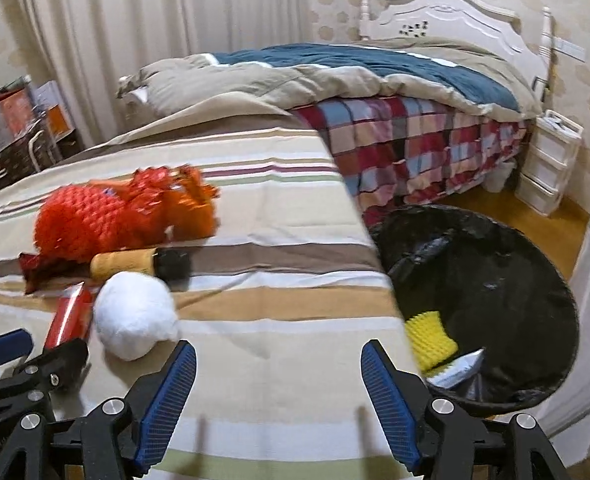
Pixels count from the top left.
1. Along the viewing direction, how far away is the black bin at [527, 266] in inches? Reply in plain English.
Looks like 12.2 inches.
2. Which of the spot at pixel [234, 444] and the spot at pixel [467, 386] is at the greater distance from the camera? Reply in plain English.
The spot at pixel [467, 386] is further.
